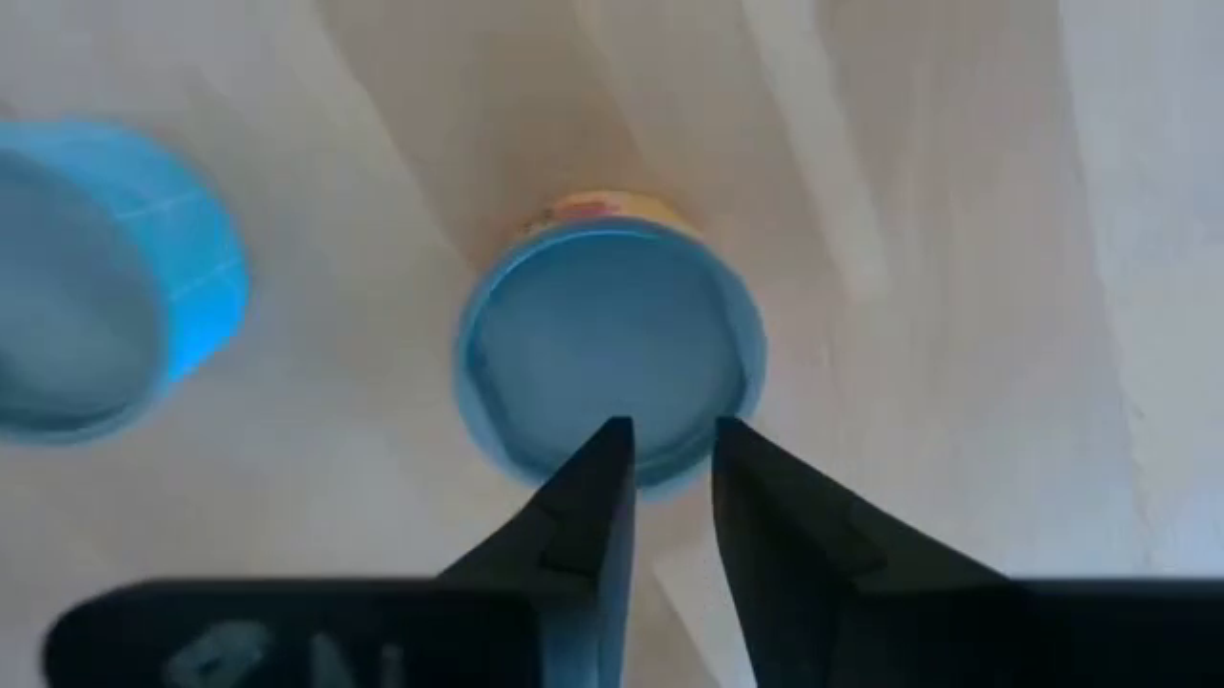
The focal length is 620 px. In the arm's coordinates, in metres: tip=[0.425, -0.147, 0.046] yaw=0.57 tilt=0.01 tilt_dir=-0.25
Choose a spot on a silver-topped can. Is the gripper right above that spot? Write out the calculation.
Silver-topped can: pixel (612, 354)
Spot straight below the gripper: (657, 362)
Gap right in the image ≈ -0.011 m
Gap up in the image ≈ 0.002 m
Image right, in the arm's axes = (cos(yaw), sin(yaw)) = (cos(0.57), sin(0.57)) = (0.842, 0.540)
Image up, in the arm's axes = (-sin(yaw), cos(yaw)) = (-0.540, 0.842)
Move = gap right · image right + gap up · image up = -0.011 · (0.842, 0.540) + 0.002 · (-0.540, 0.842) = (-0.010, -0.004) m
New position = tip + move = (0.425, -0.147) + (-0.010, -0.004) = (0.415, -0.151) m
Distance to move = √((-0.010)² + (-0.004)²) = 0.011 m
Lined up (within 0.02 m)? 0.011 < 0.02, so yes
